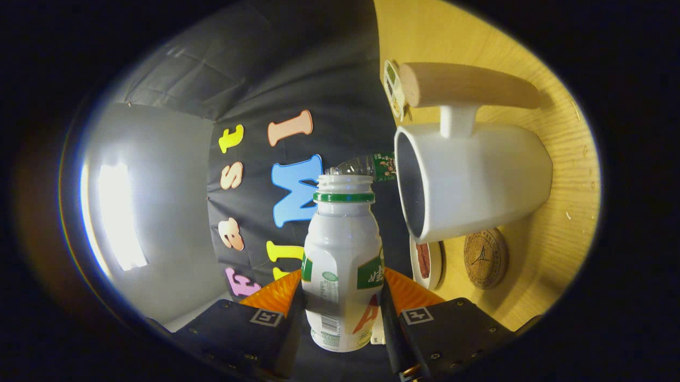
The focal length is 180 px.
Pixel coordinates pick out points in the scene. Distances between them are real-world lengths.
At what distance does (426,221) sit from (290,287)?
9.8 cm

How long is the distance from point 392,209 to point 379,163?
1.377 ft

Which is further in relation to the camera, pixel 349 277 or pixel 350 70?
pixel 350 70

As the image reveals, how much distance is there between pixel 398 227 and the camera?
2.260ft

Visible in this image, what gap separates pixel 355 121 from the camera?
2.481 feet

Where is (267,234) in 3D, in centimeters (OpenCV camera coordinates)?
(-38.8, 26.5, 86.4)

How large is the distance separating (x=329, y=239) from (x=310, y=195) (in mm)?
719

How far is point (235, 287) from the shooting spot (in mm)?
933

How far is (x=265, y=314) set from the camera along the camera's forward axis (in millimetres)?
59

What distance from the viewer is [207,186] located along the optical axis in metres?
1.025

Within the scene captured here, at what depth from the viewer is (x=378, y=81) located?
27.48 inches

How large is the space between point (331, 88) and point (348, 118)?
22.6 cm

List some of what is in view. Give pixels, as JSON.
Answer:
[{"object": "yellow wooden table", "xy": [556, 250]}]

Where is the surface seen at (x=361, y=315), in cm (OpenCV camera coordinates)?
(1.4, 9.9, 9.2)

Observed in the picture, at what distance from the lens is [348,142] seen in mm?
765

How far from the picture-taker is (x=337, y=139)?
0.777 m

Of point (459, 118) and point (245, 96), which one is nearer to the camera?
point (459, 118)
